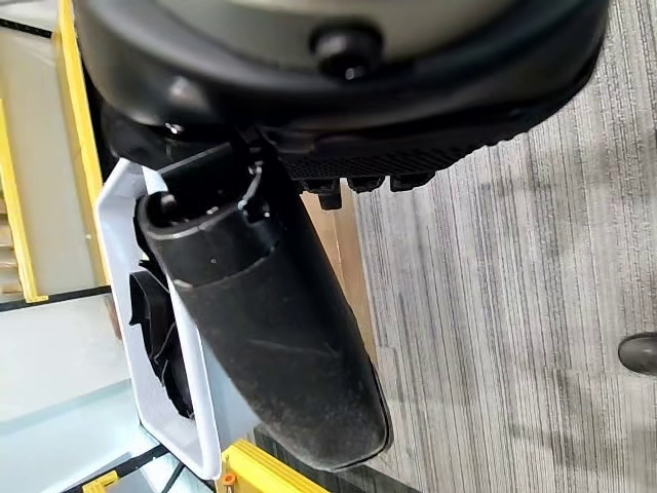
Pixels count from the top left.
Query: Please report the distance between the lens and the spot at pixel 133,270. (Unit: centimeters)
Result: about 76cm
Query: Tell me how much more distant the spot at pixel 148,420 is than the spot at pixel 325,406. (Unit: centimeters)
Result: about 63cm
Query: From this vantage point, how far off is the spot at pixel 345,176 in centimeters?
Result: about 8cm
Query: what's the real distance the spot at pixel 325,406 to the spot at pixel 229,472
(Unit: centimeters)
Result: about 130cm
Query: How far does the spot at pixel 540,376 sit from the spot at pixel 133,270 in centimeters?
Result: about 93cm
